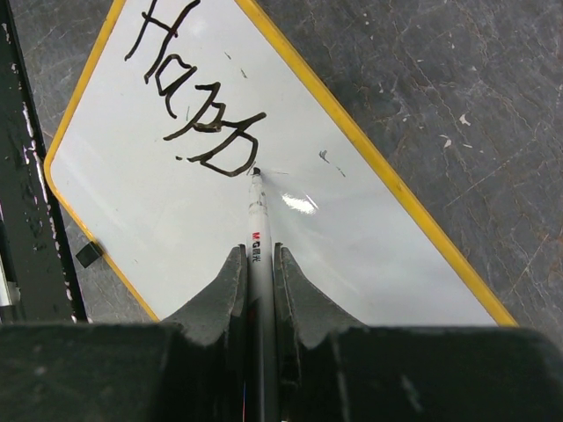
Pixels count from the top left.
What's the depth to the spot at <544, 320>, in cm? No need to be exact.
~33 cm

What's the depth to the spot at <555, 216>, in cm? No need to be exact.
~33 cm

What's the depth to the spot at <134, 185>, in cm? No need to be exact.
~24 cm

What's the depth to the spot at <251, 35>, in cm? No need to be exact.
~16 cm

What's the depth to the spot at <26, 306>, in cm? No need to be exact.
~30 cm

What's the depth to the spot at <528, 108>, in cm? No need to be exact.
~34 cm

